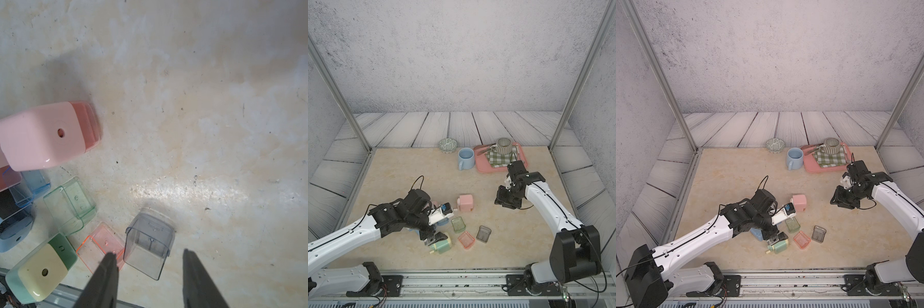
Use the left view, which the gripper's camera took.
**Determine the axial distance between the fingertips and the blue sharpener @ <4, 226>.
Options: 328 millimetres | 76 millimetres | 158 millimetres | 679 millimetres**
158 millimetres

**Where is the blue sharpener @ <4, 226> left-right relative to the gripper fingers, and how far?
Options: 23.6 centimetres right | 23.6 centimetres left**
23.6 centimetres left

